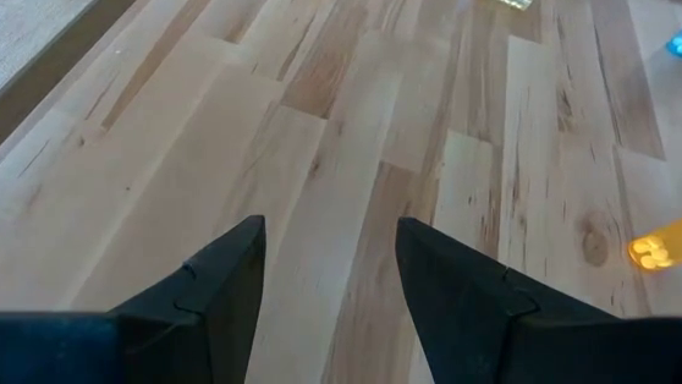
> Exercise: find the lateral displacement from the fingertips to the orange bottle near (659, 250).
[A] 218 millimetres to the left
[B] 218 millimetres to the right
B
> Distance from the jaw tips to the orange bottle near (659, 250) along the approach axis?
[A] 121 millimetres
[B] 73 millimetres
[C] 202 millimetres
A
> Is the orange bottle near (659, 250) higher or lower than the gripper's aim point in the wrist camera, and by what distance?
[A] 80 millimetres down
[B] 80 millimetres up
A
